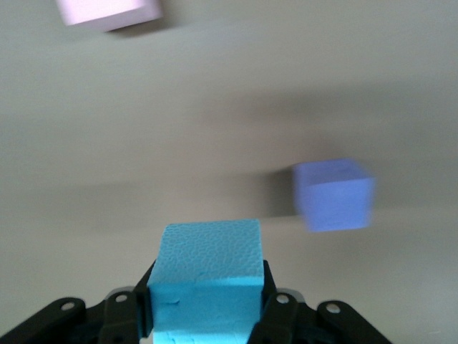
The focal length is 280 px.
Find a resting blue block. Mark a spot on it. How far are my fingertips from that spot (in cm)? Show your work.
Where the fingertips would meet: at (212, 274), depth ≈ 16.4 cm
Resting blue block: at (205, 283), depth ≈ 12.5 cm
Ahead = object depth - fingertip depth = 12.5 - 16.4 = -3.9 cm
Right of the fingertips ≈ -0.1 cm
Down from the fingertips ≈ -1.0 cm
Distance = sqrt(ahead^2 + right^2 + down^2) = sqrt((-3.9)^2 + (-0.1)^2 + (-1.0)^2) = 4.0 cm
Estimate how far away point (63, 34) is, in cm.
28.5
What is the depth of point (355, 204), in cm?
29.0
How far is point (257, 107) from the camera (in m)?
0.311
